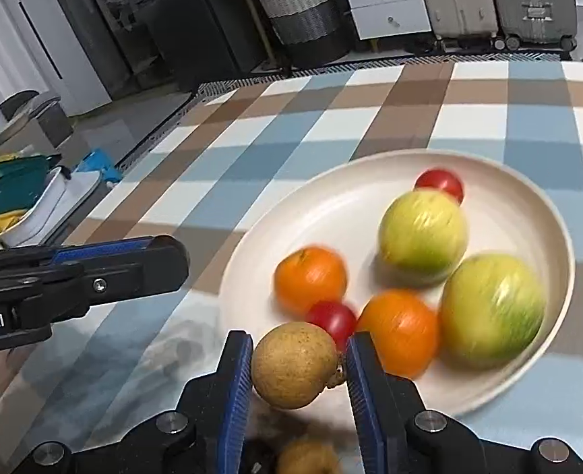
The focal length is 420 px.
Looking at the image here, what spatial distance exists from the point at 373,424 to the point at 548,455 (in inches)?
1.44

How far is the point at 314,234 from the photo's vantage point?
316mm

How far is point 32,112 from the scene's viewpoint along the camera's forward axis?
150.6 centimetres

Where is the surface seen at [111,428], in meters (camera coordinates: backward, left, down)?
(-0.242, 0.123, 0.130)

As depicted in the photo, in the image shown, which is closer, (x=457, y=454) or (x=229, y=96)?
(x=457, y=454)

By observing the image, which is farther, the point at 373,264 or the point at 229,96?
the point at 229,96

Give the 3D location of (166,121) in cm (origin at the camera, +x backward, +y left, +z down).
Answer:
(-239.0, 76.8, -71.0)

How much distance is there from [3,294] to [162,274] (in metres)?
0.07

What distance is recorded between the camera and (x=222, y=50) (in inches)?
91.41

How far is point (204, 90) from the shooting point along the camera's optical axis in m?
2.52

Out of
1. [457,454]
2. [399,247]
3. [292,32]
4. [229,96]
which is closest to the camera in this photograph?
[457,454]

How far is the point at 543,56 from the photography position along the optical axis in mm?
1488

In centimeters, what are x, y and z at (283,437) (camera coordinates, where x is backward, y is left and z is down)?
(-20.1, 0.5, 10.6)

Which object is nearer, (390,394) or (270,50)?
(390,394)

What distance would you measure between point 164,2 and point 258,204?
8.052ft

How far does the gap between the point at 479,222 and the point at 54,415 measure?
348 mm

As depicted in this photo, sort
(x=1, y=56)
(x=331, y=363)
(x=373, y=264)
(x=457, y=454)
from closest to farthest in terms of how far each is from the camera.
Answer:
1. (x=457, y=454)
2. (x=331, y=363)
3. (x=373, y=264)
4. (x=1, y=56)

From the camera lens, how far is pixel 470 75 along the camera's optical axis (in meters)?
0.45

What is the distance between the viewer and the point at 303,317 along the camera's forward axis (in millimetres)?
243

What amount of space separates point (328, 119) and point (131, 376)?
0.34m

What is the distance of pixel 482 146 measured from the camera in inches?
13.17

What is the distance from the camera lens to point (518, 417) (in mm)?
166

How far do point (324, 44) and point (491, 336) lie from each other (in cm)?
223.1
